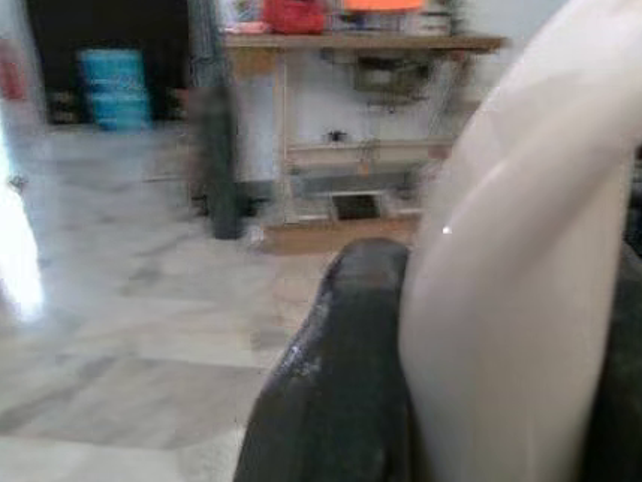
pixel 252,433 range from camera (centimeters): 6
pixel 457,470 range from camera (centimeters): 6
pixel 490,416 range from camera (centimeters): 6
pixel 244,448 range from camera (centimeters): 6
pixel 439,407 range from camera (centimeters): 6
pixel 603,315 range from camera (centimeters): 6
